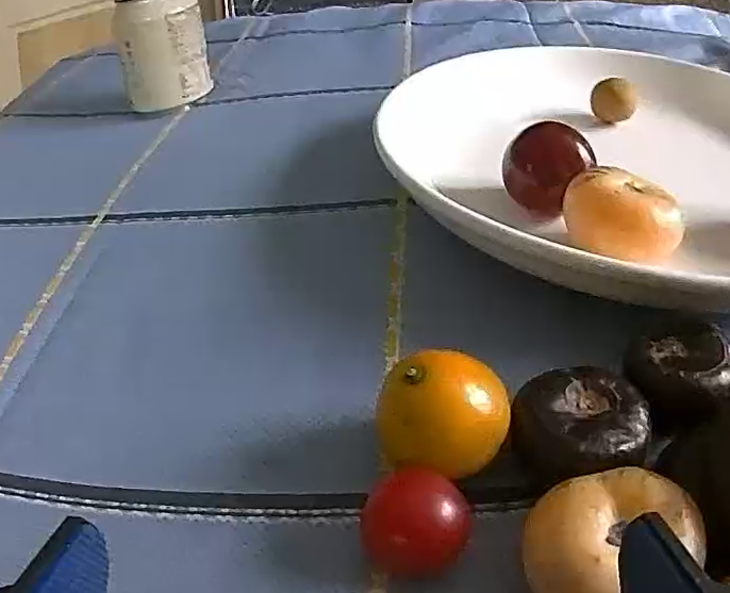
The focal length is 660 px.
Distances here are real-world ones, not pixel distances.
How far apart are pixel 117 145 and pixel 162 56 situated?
0.073m

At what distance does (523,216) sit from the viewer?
282 mm

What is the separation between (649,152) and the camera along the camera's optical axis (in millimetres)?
333

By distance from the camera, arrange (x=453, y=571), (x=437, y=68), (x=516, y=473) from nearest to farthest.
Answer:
1. (x=453, y=571)
2. (x=516, y=473)
3. (x=437, y=68)

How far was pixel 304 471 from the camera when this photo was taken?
0.640ft

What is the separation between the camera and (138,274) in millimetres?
288

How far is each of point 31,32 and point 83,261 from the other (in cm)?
130.5

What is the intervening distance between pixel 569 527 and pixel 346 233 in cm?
18.6

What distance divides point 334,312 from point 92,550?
162 mm

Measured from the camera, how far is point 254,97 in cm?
45.8

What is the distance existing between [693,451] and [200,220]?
0.249 metres

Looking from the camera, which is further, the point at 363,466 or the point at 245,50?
the point at 245,50

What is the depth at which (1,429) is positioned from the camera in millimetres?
216

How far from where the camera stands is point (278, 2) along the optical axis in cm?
136.5

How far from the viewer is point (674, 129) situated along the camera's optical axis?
35.5cm

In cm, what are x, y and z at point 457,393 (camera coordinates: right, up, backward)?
(2.4, -2.5, -16.9)

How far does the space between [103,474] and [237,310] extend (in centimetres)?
8.9

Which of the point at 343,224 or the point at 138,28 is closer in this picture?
the point at 343,224

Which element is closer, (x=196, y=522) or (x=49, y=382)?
(x=196, y=522)

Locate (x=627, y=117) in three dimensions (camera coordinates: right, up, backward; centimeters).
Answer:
(15.3, 10.6, -35.2)

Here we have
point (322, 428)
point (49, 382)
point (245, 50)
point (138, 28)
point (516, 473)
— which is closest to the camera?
point (516, 473)

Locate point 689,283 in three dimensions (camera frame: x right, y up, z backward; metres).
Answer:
(0.104, 0.005, -0.192)

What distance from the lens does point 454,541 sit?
6.13 inches
